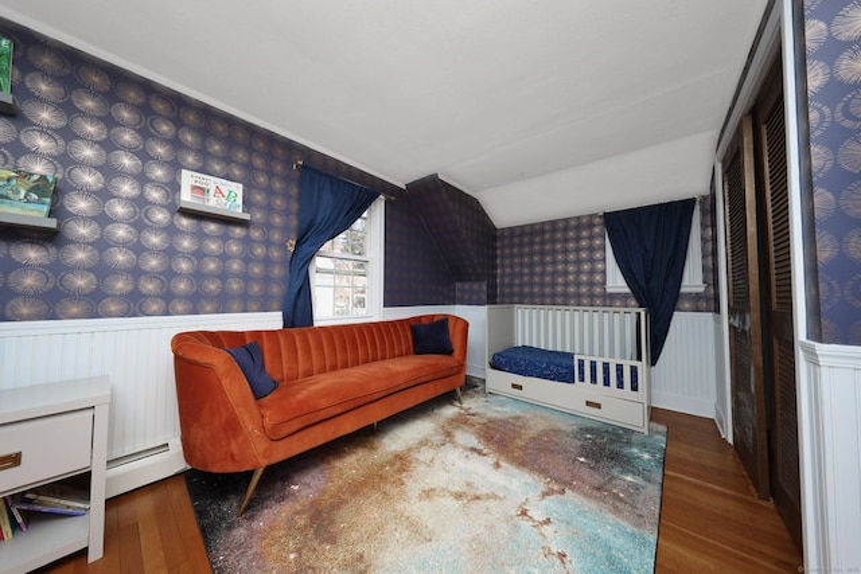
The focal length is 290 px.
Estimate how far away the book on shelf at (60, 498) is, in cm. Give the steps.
Edges: (24, 494), (90, 500)
Actual span ≈ 28.9 cm
Span in the image = √((90 − 24)² + (500 − 494)²) = 66 px
Depth = focal length × actual span / span in the image = 290 × 28.9 / 66 = 127.0 cm
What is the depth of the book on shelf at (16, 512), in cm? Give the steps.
Edges: (11, 496), (20, 530)
Actual span ≈ 14.1 cm
Span in the image = √((20 − 11)² + (530 − 496)²) = 35 px
Depth = focal length × actual span / span in the image = 290 × 14.1 / 35 = 116.8 cm
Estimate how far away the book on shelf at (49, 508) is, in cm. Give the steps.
Edges: (12, 504), (86, 512)
Actual span ≈ 31.1 cm
Span in the image = √((86 − 12)² + (512 − 504)²) = 74 px
Depth = focal length × actual span / span in the image = 290 × 31.1 / 74 = 121.9 cm
